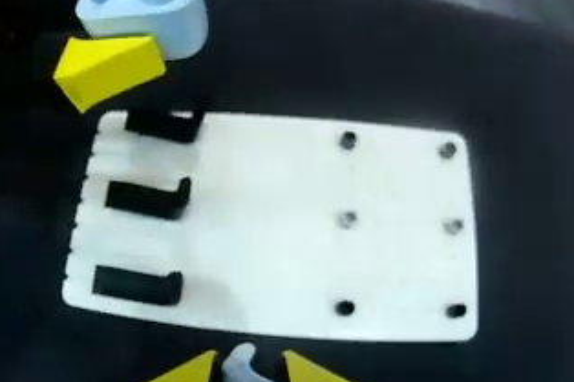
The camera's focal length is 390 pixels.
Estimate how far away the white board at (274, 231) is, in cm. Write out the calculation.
Physical span ≈ 15.7 cm
Edge pixels: (267, 335), (283, 118)
Span in pixels = √((283 − 267)² + (335 − 118)²) = 218 px
Depth = focal length × physical span / span in pixels = 390 × 15.7 / 218 = 28.1 cm
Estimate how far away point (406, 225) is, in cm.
26.0
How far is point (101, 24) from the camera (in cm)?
12.3
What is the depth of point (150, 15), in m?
0.120
